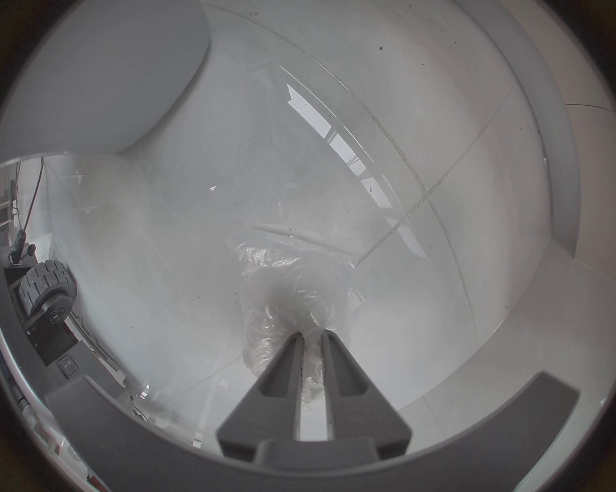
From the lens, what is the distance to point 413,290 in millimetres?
173

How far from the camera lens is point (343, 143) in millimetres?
123

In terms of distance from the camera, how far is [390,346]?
0.199 m

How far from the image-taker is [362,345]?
19.1 centimetres

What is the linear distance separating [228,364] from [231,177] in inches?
9.11

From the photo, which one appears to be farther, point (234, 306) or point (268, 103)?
point (234, 306)

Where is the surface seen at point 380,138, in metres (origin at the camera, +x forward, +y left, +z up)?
(0.123, -0.063, 0.094)

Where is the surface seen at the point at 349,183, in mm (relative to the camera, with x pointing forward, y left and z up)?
(133, -35, 53)

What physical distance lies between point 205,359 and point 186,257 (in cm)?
15.5

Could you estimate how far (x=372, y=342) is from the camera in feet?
0.630

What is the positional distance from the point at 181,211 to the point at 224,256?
0.058 metres

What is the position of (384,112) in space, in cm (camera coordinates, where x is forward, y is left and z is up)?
(11.5, -6.8, 12.0)

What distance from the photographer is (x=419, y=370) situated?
0.762 feet

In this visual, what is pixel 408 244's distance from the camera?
0.155m

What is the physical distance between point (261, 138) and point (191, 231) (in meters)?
0.102

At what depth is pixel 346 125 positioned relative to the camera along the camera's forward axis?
118 millimetres

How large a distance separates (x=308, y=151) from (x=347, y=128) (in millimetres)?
40

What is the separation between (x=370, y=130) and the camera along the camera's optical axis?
12.0 cm

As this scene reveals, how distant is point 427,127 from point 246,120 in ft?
0.556

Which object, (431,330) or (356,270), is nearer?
(356,270)

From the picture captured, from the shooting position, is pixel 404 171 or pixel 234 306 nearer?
pixel 404 171
